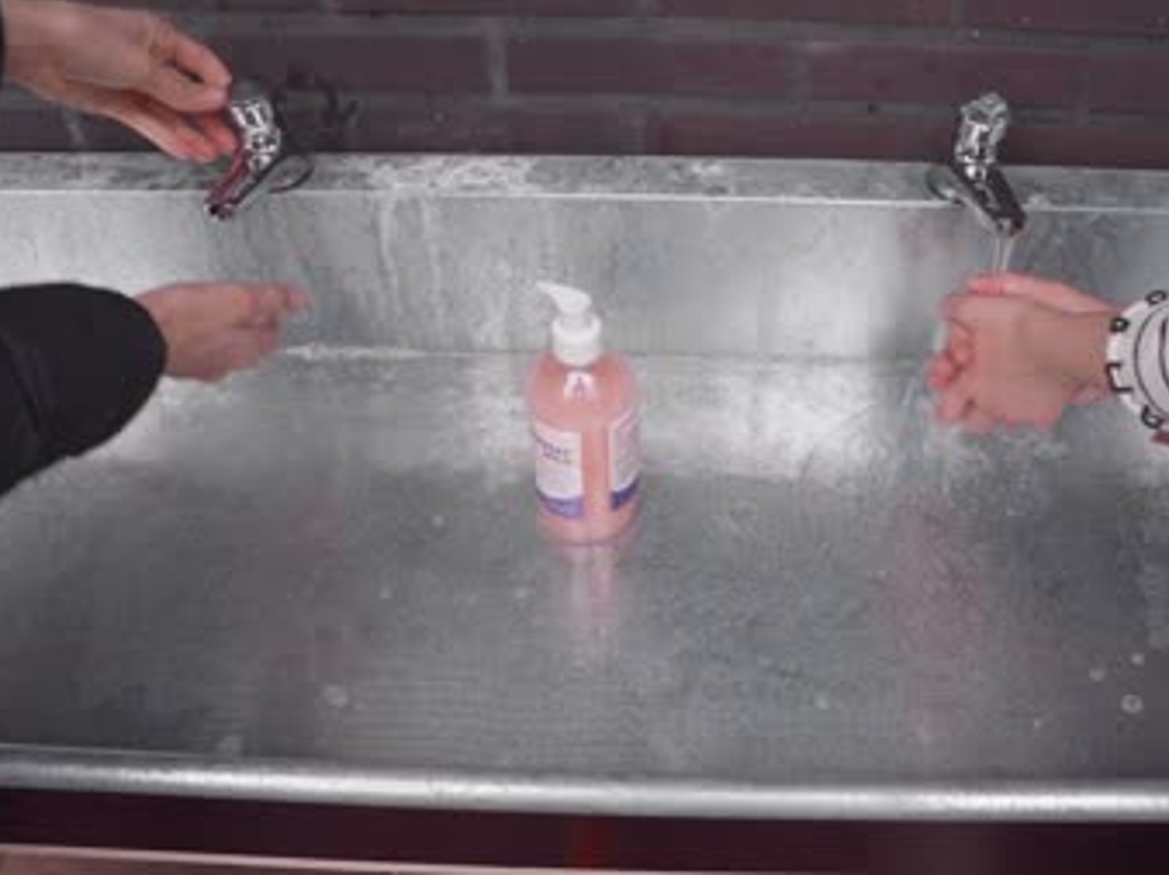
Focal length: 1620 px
1. What's the actual width across the soap dispenser bottle seen at (x=582, y=427)?
A) 7 cm
B) 11 cm
C) 17 cm
D) 5 cm
A) 7 cm
2. Set the gripper width for the chrome faucet seen at (x=980, y=167): how wide is it?
A) 3 cm
B) 5 cm
B) 5 cm
3. Distance of the chrome faucet seen at (x=980, y=167) from the lens?
A) 122 cm
B) 225 cm
C) 66 cm
A) 122 cm
4. If you measured straight from the soap dispenser bottle seen at (x=582, y=427) to the chrome faucet seen at (x=980, y=167) with a ruler, what would you get?
A) 37 cm
B) 58 cm
A) 37 cm
5. Tell me the actual length of the soap dispenser bottle seen at (x=582, y=427).
A) 32 cm
B) 10 cm
C) 18 cm
D) 59 cm
C) 18 cm
